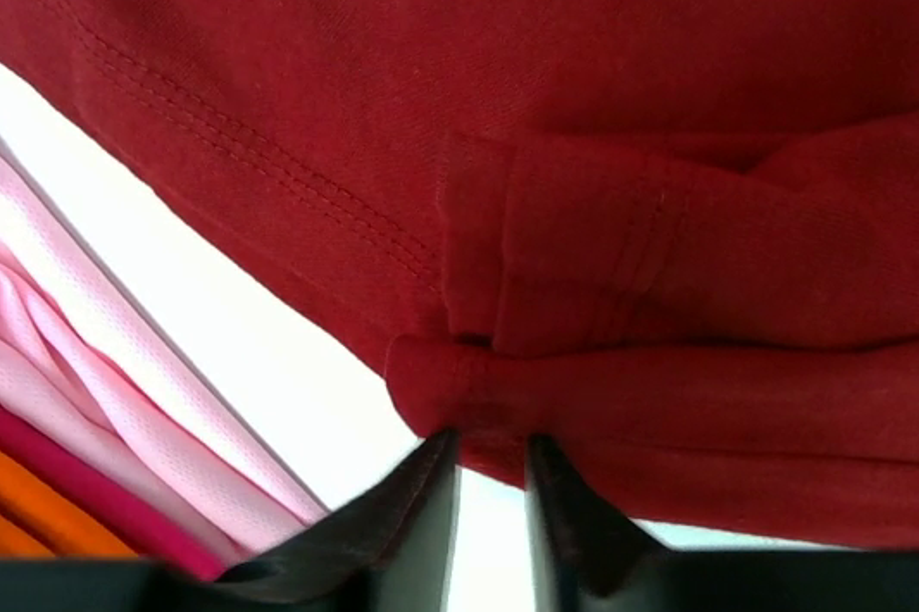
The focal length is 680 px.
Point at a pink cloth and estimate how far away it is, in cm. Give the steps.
Pixel: (62, 373)
Edges: (37, 427), (148, 326)
Apparent size = √((148 − 37)² + (427 − 326)²) = 150 px
True size ≈ 3.9 cm
Distance = focal length × true size ÷ apparent size = 680 × 3.9 ÷ 150 = 17.7 cm
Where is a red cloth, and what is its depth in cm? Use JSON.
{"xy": [718, 218], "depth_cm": 10.6}
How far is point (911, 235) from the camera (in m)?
0.106
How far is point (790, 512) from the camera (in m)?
0.139
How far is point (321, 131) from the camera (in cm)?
14.2
